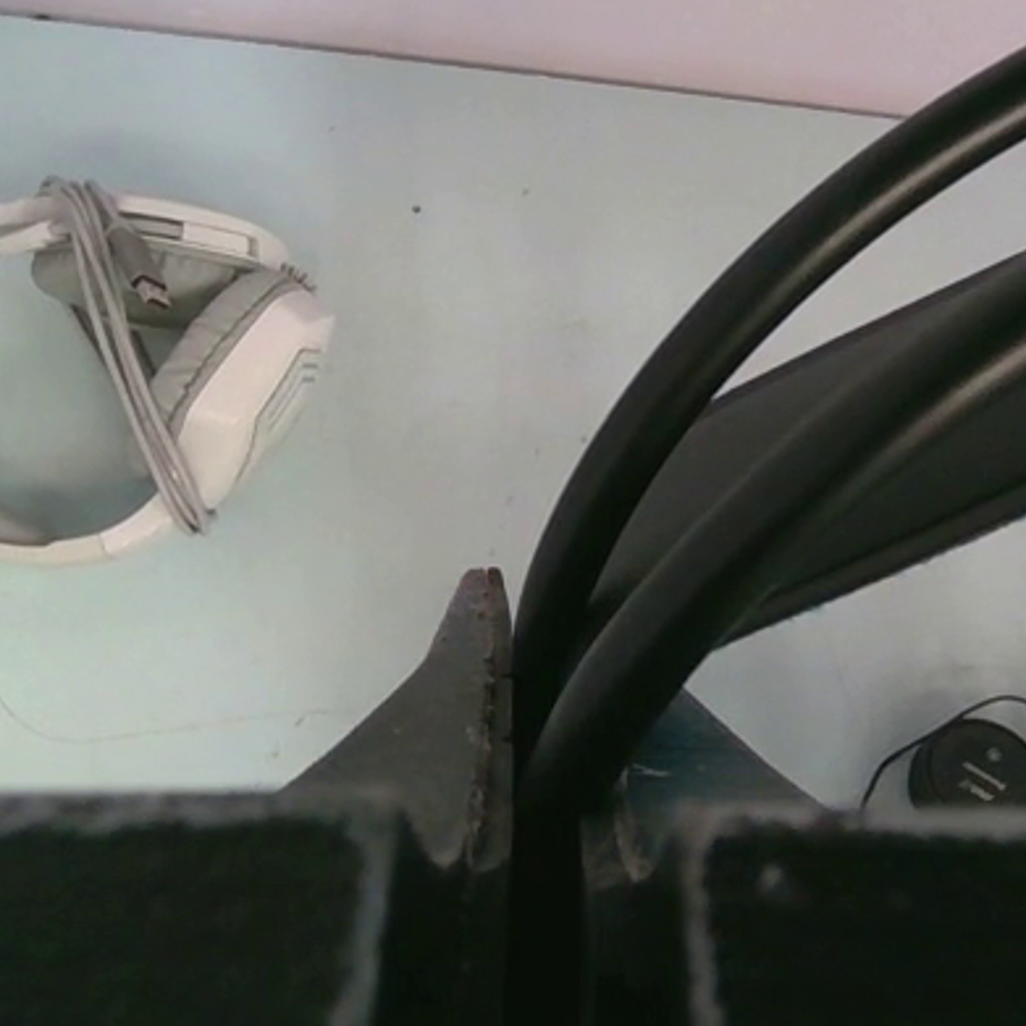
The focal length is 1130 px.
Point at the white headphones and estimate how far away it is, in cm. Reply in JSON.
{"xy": [164, 268], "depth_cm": 50.1}
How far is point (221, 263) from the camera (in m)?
0.517
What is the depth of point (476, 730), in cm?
9.1
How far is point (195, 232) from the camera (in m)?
0.516
